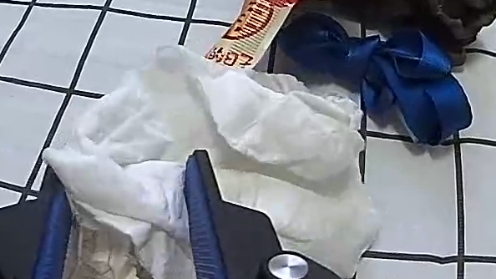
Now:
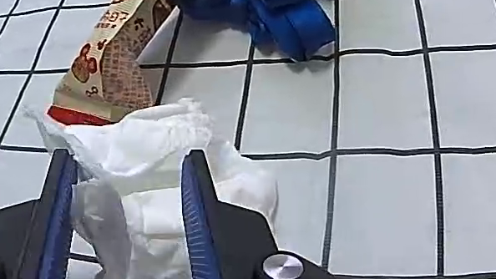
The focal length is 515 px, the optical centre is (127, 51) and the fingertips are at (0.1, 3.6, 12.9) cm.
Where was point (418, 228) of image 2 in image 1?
out of view
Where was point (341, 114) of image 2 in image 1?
[465, 214]
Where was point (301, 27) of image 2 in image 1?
[441, 108]
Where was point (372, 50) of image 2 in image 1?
[490, 142]
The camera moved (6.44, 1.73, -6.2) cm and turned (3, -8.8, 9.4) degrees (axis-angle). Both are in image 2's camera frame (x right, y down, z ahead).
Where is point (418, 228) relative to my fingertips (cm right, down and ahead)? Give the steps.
In image 1: out of view, so can't triangulate
Depth: about 14.2 cm
Right of the camera: about 9.5 cm
Down from the camera: about 5.8 cm
From the fingertips = (right, down, depth) - fingertips = (9.5, 5.8, 14.2) - (0.1, 3.6, 12.9) = (9.4, 2.2, 1.3) cm
Between the fingers? no
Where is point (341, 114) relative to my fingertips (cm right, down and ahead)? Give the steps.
In image 1: (465, 214)
Lens distortion: too large to triangulate
Depth: about 18.3 cm
Right of the camera: about 8.1 cm
Down from the camera: about 2.4 cm
From the fingertips = (right, down, depth) - fingertips = (8.1, 2.4, 18.3) - (0.1, 3.6, 12.9) = (8.0, -1.2, 5.4) cm
Between the fingers? no
